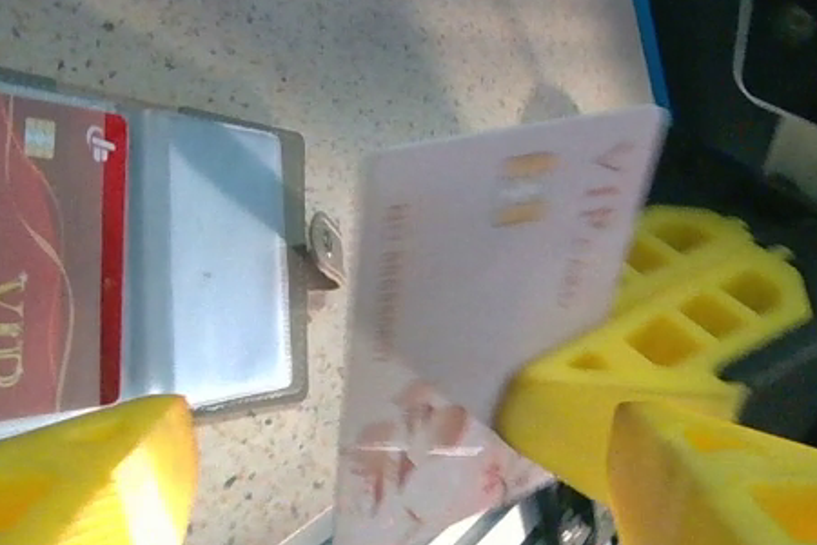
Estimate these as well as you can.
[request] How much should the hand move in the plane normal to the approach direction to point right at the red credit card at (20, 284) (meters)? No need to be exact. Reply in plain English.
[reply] It's 0.10 m left and 0.04 m down in the gripper's frame.
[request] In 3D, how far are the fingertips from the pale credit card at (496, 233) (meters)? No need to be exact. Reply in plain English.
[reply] Distance is 0.03 m.
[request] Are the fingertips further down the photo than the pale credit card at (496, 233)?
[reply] Yes.
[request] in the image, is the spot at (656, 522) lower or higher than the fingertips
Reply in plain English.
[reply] The spot at (656, 522) is lower in the image.
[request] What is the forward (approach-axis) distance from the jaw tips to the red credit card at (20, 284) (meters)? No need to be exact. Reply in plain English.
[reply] About 0.08 m.
